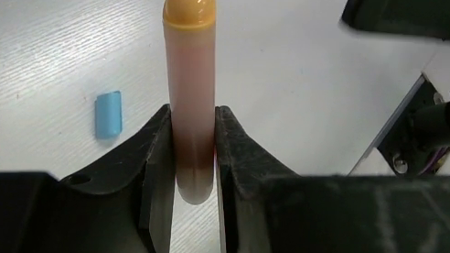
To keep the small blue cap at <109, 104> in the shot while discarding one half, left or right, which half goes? Right.
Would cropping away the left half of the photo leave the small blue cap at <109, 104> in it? No.
